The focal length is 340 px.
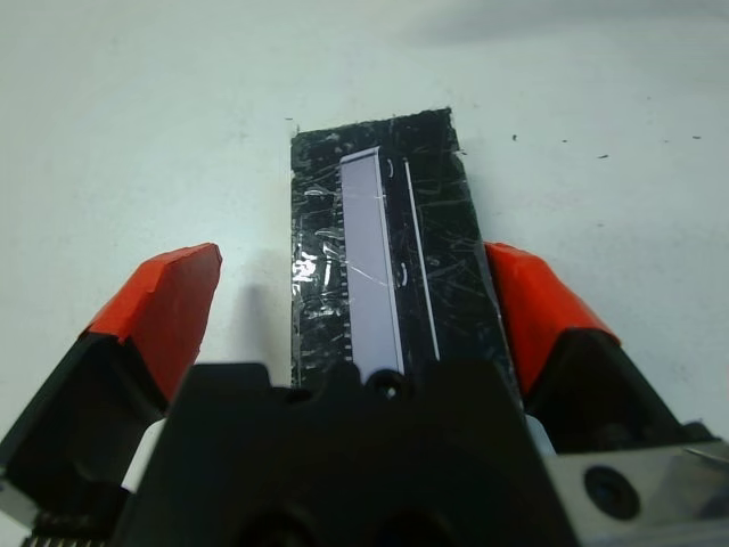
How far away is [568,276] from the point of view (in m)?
0.119

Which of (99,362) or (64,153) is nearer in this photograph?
(99,362)

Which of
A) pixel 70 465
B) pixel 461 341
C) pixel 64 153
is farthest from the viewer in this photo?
pixel 64 153

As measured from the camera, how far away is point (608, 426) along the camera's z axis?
68 mm

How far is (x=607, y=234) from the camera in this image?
0.401 feet

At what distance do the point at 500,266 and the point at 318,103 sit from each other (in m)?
0.118

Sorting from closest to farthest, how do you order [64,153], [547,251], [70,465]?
[70,465]
[547,251]
[64,153]

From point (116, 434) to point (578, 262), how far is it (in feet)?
0.481

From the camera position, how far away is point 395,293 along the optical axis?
9.8cm

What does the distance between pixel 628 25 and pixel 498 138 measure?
0.089 metres

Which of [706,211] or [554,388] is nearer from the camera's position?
[554,388]

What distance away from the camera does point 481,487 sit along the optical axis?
1.73 inches

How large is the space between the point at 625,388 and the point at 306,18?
216mm

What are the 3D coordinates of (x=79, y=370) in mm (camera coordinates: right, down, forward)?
(-52, 17, 68)

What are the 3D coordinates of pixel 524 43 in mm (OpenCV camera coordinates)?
(84, -112, 156)

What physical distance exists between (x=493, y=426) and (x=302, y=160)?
0.104m

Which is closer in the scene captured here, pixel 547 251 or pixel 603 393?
pixel 603 393

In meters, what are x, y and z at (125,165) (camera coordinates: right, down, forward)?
(-0.108, -0.060, 0.169)

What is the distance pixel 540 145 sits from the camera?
0.138m

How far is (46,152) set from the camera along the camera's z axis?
182mm

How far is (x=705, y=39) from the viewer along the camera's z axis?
14.3 centimetres

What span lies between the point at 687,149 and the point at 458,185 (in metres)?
0.101

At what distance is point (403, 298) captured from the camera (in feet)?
0.317
